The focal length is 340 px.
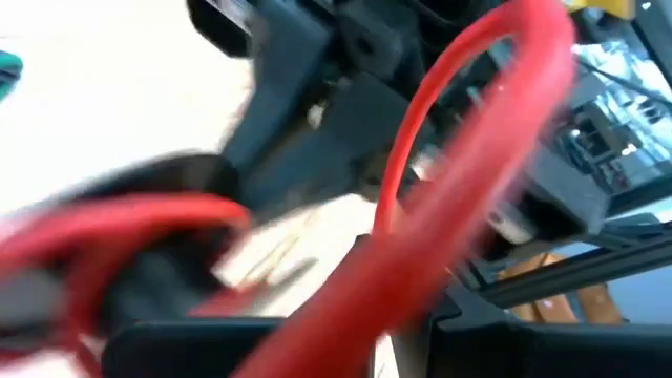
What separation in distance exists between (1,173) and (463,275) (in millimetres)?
550

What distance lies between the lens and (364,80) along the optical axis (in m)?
0.10

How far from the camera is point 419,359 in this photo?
0.06m

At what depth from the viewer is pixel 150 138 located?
0.897 feet

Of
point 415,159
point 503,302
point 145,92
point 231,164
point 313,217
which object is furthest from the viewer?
point 503,302

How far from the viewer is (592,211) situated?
10.0 centimetres

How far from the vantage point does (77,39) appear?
26.7cm

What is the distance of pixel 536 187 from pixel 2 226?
258mm

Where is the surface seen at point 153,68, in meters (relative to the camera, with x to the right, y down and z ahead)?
(-0.170, -0.113, 0.308)

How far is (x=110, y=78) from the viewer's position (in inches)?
10.72

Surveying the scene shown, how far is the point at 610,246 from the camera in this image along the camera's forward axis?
0.44m

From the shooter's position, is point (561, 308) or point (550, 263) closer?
point (550, 263)

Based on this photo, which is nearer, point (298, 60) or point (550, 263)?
point (298, 60)

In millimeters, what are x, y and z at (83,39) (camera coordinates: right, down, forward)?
(-206, -124, 271)

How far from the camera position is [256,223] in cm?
10.8

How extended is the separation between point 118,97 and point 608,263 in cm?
58.6

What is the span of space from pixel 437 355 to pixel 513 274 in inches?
21.38

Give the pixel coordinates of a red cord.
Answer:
(461, 200)
